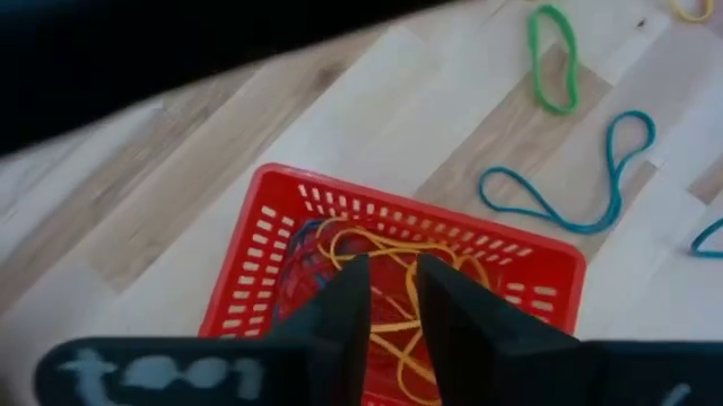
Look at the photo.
In the photo, does the red basket at <533, 264> appear to the left of the hand? Return JSON.
=> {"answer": false}
If the gripper moves 2.5 cm in the direction it points, is it still short of the red basket at <533, 264>, or not? Return JSON.
=> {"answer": true}
